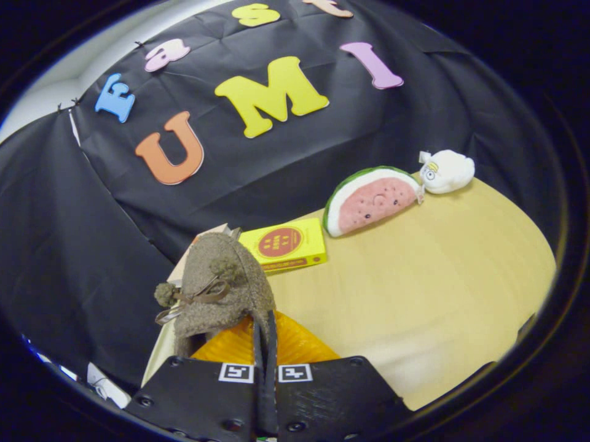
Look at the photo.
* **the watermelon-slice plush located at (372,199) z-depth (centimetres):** 51
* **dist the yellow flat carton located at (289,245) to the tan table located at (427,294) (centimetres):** 39
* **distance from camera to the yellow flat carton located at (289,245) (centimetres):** 55
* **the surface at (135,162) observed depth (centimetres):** 68
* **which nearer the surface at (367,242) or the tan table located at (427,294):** tan table located at (427,294)
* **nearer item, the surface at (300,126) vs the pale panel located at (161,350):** pale panel located at (161,350)
